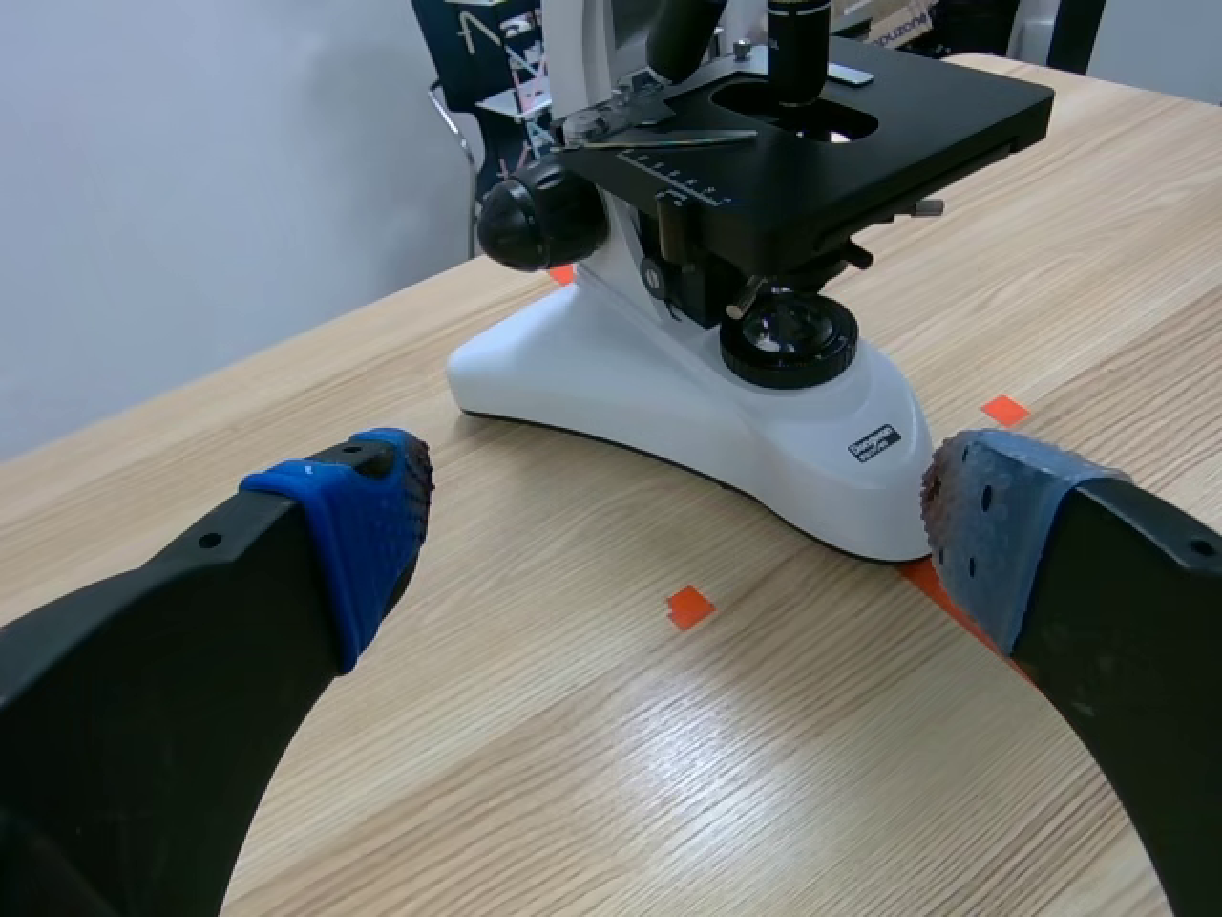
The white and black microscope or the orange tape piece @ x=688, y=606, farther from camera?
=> The orange tape piece
